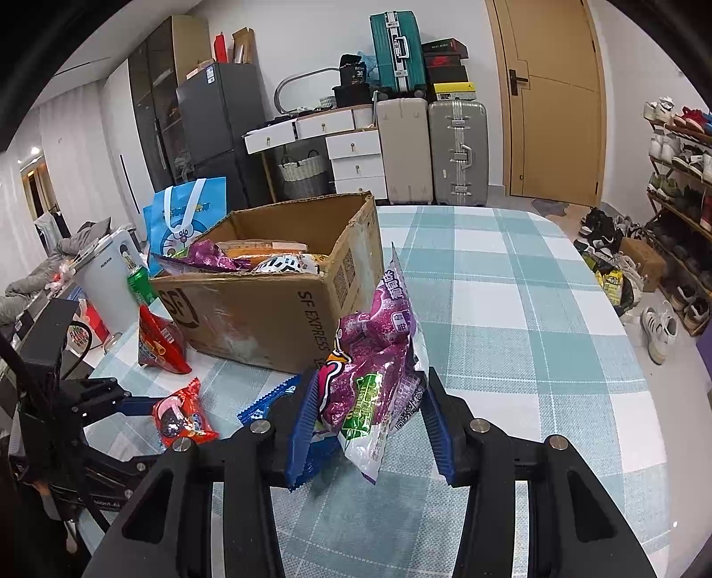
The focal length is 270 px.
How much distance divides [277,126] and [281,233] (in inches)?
65.68

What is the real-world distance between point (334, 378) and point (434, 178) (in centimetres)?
170.1

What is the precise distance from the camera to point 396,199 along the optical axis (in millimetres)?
1686

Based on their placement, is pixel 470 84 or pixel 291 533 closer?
pixel 291 533

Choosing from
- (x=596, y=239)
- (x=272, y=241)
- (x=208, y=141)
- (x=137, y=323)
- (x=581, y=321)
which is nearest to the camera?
(x=581, y=321)

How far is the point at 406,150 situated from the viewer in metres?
1.450

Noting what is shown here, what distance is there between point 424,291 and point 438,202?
1.529 metres

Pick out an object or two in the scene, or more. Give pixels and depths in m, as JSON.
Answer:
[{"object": "cardboard box", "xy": [276, 311], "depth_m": 0.174}, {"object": "purple snack bag", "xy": [374, 356], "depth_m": 0.112}]

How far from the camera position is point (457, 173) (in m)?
1.440

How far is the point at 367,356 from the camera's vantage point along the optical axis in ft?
0.374

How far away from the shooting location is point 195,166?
1743mm

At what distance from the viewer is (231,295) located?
176 millimetres

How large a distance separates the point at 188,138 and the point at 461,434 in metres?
2.591

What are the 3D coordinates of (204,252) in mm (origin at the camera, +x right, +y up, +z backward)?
(-143, 48, -204)

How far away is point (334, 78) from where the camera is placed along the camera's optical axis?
1491 mm

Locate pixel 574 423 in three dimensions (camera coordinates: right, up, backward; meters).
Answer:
(0.153, -0.086, -0.147)

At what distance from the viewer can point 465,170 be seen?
4.623 ft

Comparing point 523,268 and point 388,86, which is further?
point 388,86
